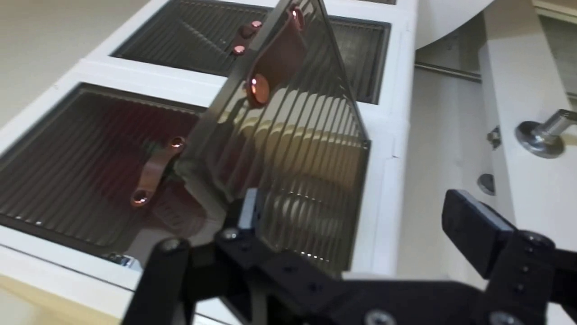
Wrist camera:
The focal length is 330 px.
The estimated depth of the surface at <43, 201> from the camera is 14.0 inches.
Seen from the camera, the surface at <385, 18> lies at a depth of 20.7 inches.
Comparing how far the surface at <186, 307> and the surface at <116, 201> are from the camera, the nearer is the surface at <186, 307>.
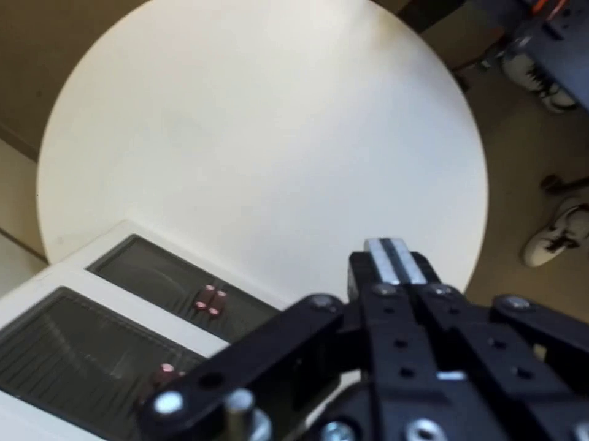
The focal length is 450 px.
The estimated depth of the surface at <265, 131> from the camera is 34.9 inches.
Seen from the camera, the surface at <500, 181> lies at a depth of 62.5 inches.
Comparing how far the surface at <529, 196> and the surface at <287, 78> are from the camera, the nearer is the surface at <287, 78>.
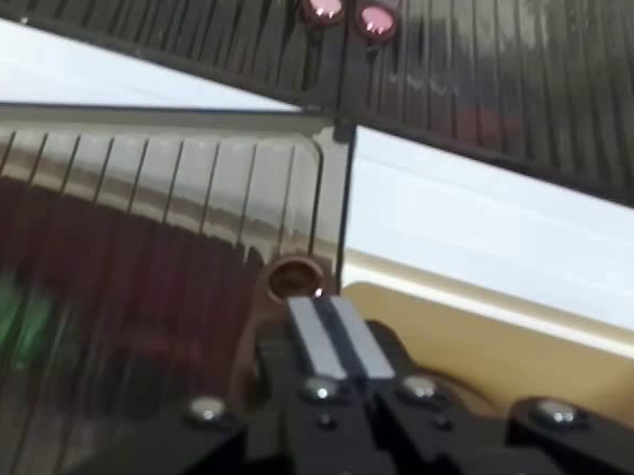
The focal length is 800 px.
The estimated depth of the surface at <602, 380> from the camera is 15.2 inches.
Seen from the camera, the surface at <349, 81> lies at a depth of 14.3 inches.
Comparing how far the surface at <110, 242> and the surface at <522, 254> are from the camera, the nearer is the surface at <110, 242>.
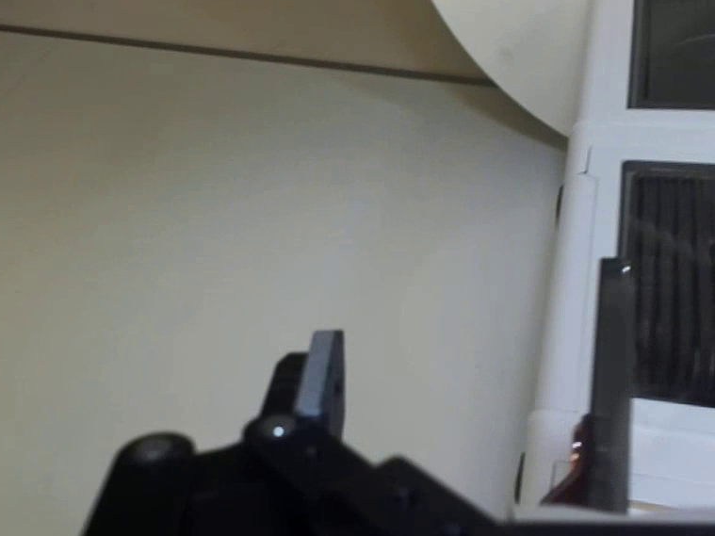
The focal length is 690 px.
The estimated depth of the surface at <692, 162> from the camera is 19.7 inches.
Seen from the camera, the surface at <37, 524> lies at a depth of 26.5 inches.
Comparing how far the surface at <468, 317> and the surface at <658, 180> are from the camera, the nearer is the surface at <658, 180>.
